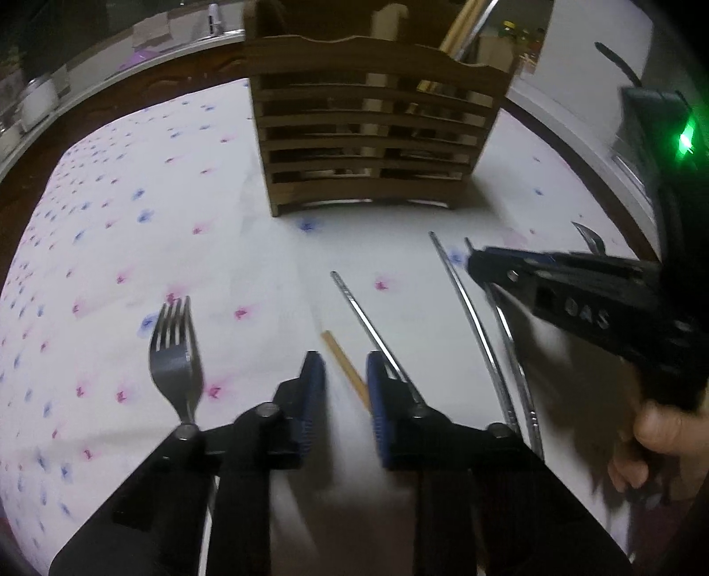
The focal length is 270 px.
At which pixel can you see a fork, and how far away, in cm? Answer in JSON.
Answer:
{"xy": [174, 354], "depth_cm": 11.2}

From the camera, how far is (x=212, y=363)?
0.12m

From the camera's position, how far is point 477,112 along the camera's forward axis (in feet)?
0.40

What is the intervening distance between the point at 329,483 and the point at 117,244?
0.686ft

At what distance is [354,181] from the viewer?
16.3 cm

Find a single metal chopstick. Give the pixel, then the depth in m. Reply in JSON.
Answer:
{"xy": [361, 316], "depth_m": 0.140}

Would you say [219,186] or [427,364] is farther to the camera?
[219,186]

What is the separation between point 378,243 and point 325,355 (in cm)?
7.7

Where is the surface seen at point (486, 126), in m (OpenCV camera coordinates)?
(0.091, -0.104, 0.131)

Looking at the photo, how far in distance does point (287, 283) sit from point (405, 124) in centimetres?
11.1

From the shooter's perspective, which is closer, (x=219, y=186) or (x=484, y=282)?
(x=484, y=282)

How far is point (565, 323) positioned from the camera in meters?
0.07

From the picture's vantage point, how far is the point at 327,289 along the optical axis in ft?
0.48

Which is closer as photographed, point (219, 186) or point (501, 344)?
point (501, 344)

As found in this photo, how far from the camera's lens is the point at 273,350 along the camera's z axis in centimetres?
12.7

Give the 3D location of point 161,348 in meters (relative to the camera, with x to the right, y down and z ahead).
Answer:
(-0.089, 0.028, 0.112)

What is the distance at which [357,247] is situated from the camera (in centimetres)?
16.3

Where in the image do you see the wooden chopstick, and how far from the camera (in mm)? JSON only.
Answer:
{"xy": [342, 361], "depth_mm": 127}

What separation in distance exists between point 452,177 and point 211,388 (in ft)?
0.65

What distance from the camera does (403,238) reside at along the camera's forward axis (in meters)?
0.17

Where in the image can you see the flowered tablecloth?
(110, 221)
